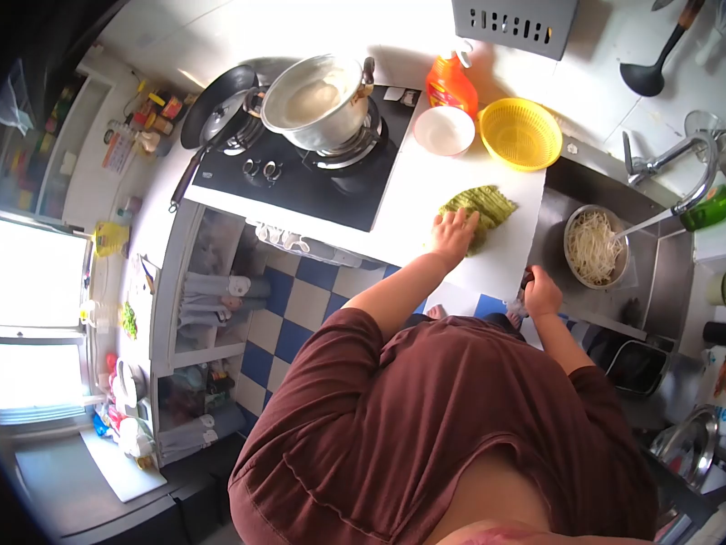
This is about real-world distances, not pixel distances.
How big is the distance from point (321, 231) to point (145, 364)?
38.24 inches

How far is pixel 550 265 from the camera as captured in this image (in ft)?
2.397

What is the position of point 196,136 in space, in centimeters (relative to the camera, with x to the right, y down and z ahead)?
(-55.3, -43.2, 71.5)

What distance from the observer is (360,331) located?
14.27 inches

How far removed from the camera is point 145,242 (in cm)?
92.9

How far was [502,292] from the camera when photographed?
551 millimetres

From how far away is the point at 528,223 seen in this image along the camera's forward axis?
529 mm

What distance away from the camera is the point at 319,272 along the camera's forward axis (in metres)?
1.478

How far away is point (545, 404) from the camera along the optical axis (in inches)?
7.87

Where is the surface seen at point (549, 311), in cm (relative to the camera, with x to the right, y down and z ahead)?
(36.3, 7.8, 45.6)

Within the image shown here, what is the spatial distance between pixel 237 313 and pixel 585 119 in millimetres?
1785

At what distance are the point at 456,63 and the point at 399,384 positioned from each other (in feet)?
1.863

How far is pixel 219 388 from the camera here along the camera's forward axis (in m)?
1.458

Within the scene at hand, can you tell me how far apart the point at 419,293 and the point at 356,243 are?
9.56 inches

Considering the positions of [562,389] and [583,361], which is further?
[583,361]

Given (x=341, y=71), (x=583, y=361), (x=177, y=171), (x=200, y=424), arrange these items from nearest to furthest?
(x=583, y=361), (x=341, y=71), (x=177, y=171), (x=200, y=424)

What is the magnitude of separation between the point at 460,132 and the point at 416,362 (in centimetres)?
50.6

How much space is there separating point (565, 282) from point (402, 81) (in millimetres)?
763

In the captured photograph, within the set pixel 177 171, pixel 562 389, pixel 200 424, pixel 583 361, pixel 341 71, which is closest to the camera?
pixel 562 389

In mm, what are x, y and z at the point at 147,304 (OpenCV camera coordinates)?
(-858, 129, 860)

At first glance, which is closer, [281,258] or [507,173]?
[507,173]

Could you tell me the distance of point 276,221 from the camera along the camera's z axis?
2.545 feet

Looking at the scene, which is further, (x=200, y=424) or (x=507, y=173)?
(x=200, y=424)
